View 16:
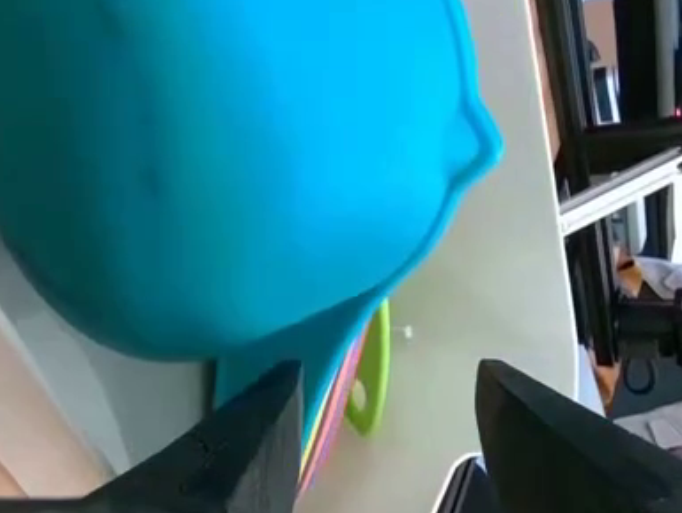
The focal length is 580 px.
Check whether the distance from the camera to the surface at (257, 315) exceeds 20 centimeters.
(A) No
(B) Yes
(A) No
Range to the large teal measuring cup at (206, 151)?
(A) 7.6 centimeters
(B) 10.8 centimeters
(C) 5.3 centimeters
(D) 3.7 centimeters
(A) 7.6 centimeters
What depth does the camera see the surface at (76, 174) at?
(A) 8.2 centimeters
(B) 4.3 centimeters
(A) 8.2 centimeters
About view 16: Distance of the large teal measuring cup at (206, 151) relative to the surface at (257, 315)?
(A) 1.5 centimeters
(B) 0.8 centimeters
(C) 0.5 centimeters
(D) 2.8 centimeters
(D) 2.8 centimeters
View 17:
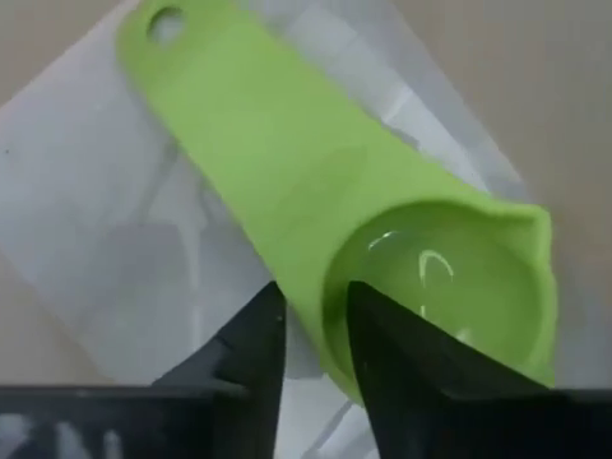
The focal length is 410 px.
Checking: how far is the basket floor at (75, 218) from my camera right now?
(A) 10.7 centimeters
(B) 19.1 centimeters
(A) 10.7 centimeters
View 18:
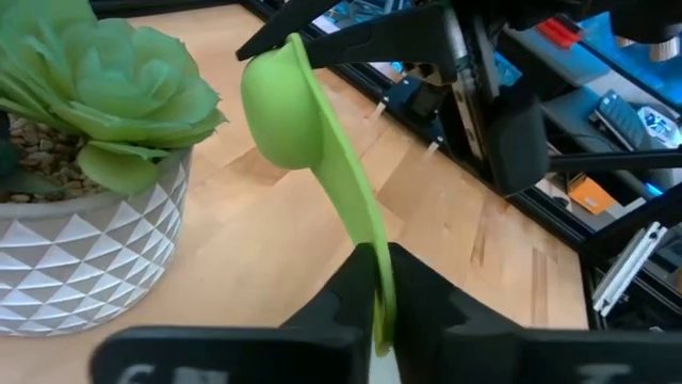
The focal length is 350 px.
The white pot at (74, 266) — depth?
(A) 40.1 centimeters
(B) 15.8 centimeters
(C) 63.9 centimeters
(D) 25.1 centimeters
(B) 15.8 centimeters
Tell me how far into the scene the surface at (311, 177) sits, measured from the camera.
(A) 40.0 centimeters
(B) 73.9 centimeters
(A) 40.0 centimeters
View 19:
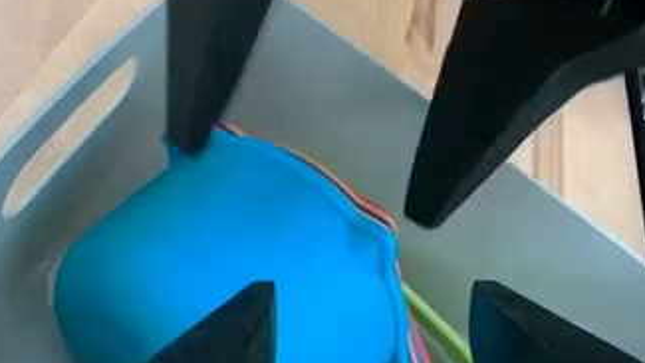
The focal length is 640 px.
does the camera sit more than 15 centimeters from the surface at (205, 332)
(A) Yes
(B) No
(B) No
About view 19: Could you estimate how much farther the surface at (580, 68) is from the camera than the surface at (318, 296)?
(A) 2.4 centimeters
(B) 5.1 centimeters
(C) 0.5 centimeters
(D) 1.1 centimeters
(A) 2.4 centimeters
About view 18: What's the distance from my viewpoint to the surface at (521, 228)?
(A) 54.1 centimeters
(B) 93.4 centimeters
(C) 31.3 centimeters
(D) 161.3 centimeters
(A) 54.1 centimeters
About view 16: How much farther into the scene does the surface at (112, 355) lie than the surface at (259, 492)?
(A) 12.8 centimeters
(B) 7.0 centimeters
(B) 7.0 centimeters
